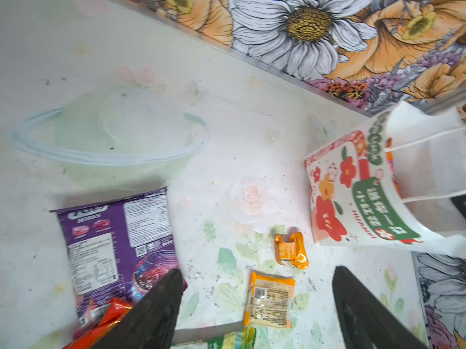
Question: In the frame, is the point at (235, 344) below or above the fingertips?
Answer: below

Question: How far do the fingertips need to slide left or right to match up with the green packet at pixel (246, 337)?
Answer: left by 2.0 cm

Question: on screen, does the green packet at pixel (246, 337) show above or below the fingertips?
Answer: below

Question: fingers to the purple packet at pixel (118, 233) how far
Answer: 26.8 cm

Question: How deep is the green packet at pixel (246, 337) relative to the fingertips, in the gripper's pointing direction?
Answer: 10.9 cm

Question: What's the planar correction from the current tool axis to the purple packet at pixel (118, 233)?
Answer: left by 19.4 cm / down by 11.1 cm

